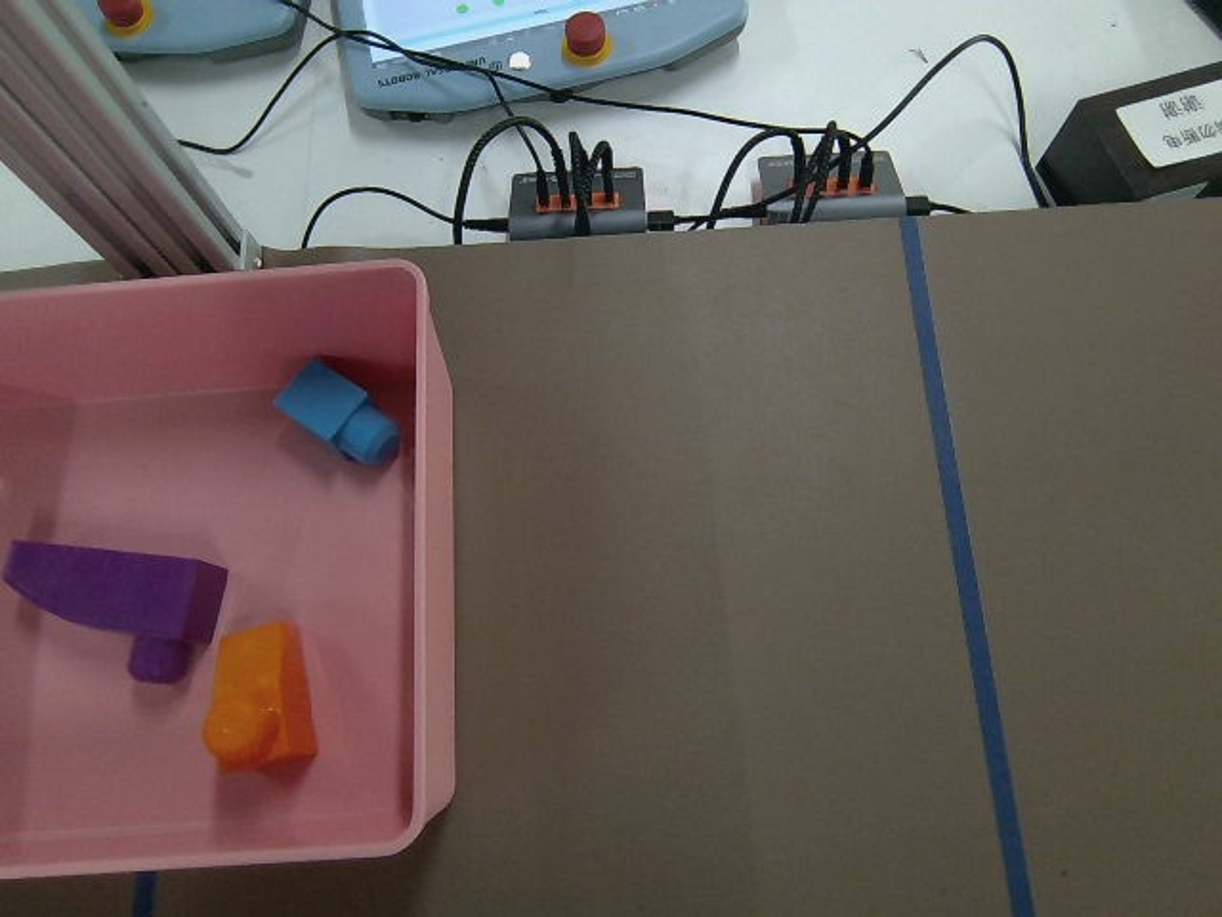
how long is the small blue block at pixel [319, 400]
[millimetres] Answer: 64 mm
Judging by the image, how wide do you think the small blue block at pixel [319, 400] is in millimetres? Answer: 31 mm
